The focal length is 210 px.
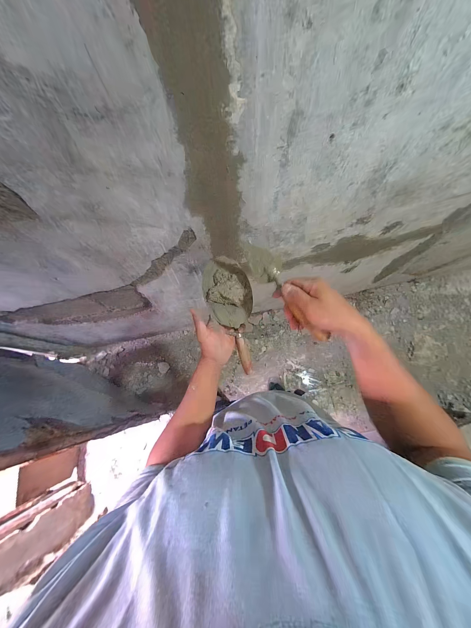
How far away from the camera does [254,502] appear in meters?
0.184

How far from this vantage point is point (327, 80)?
0.356 meters

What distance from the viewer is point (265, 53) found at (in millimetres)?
311

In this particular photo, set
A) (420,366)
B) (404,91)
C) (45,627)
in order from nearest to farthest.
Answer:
(45,627), (404,91), (420,366)

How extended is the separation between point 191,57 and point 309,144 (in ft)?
0.886

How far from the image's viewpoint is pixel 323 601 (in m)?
0.121

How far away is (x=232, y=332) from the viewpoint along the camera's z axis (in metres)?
0.487

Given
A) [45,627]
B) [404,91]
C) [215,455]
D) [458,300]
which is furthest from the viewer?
[458,300]

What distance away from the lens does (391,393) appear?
31.8 centimetres

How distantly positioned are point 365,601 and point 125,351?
1634 millimetres

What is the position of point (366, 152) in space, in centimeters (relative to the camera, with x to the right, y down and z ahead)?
(31.6, -38.9, 49.9)

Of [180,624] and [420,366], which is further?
[420,366]

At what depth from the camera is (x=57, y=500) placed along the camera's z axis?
106.3cm

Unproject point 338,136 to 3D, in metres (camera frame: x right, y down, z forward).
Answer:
(0.224, -0.384, 0.449)

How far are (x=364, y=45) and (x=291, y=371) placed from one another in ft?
4.564

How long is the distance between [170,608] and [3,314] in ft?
3.770

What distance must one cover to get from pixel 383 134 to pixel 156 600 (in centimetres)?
78.2

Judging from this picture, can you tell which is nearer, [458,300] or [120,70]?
[120,70]

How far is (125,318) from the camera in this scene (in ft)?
3.737

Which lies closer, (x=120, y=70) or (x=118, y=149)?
(x=120, y=70)

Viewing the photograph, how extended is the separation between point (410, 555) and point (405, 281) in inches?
75.36

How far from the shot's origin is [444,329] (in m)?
1.468

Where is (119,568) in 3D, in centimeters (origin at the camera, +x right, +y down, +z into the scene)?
(-9.3, 20.3, 16.6)
